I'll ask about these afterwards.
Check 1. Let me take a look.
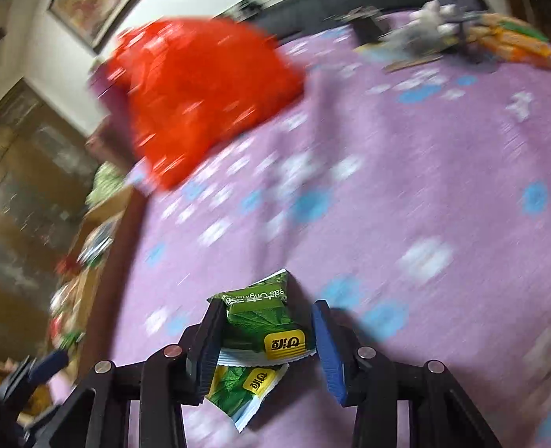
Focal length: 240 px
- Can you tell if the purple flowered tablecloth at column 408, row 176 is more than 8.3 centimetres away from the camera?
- yep
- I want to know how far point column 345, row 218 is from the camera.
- 15.1 centimetres
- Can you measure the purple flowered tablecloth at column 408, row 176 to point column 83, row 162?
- 354.4 centimetres
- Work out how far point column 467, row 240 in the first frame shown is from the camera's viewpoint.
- 10.2 centimetres
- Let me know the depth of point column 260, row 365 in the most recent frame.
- 10.3 centimetres
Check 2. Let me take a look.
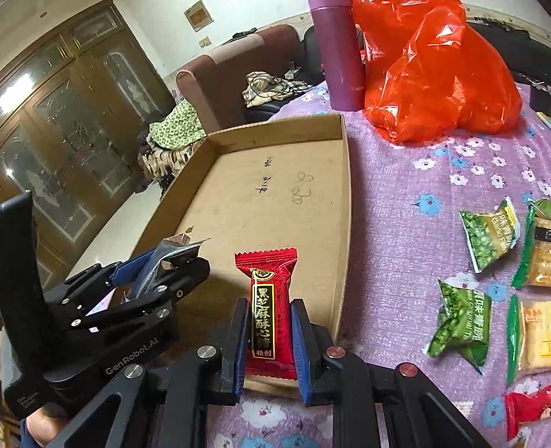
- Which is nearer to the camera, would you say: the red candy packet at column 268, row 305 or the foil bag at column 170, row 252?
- the red candy packet
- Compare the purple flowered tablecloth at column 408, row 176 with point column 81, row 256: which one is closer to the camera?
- the purple flowered tablecloth at column 408, row 176
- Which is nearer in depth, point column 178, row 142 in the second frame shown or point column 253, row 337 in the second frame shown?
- point column 253, row 337 in the second frame shown
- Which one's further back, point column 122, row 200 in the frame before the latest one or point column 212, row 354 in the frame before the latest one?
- point column 122, row 200 in the frame before the latest one
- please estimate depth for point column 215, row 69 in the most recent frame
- 106.7 centimetres
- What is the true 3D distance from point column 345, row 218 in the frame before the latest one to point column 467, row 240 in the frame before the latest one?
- 7.9 centimetres
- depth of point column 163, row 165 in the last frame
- 198.3 centimetres
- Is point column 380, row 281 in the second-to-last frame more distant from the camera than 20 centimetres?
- nope
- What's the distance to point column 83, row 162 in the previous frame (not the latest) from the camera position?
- 238.6 centimetres
